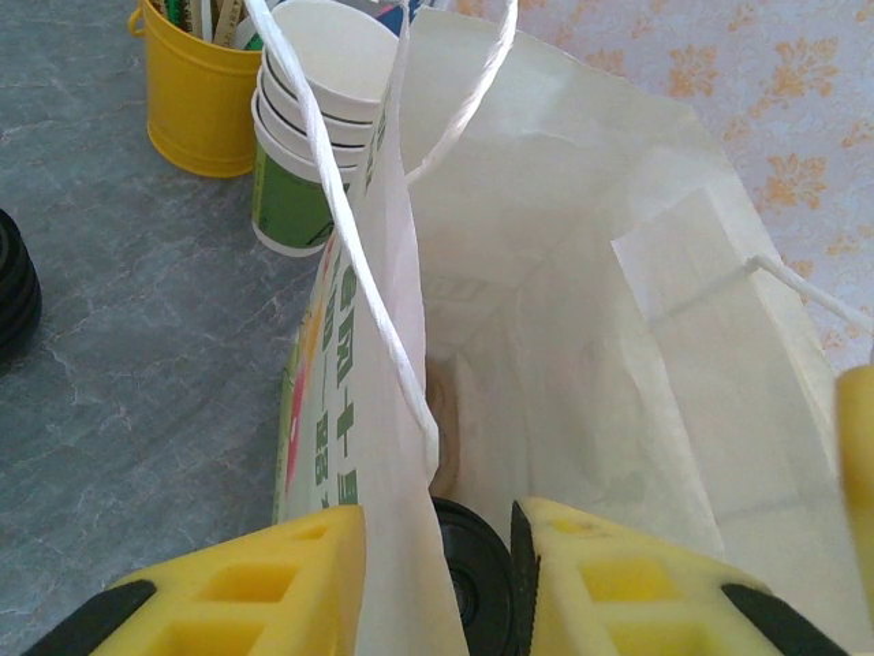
Which side of the top cup @ (344, 48), right or left from the camera's view, is farther from the yellow cup @ (198, 81) for a hand to reach in?
=> right
Would choosing the top cup @ (344, 48) be an error if the request was for whichever of the top cup @ (344, 48) and the yellow cup @ (198, 81) is further left in the image?
=> yes
